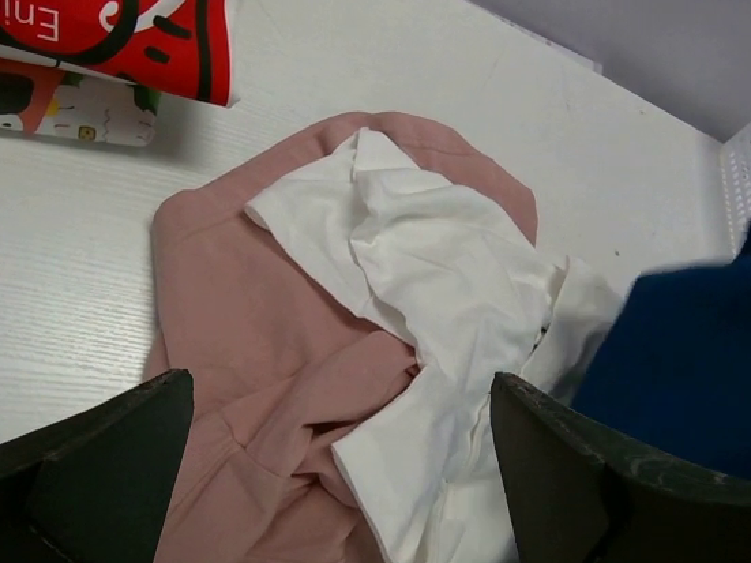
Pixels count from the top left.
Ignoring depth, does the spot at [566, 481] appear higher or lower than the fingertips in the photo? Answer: Lower
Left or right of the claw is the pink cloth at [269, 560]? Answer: Left
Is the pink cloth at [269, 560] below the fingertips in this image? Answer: Yes
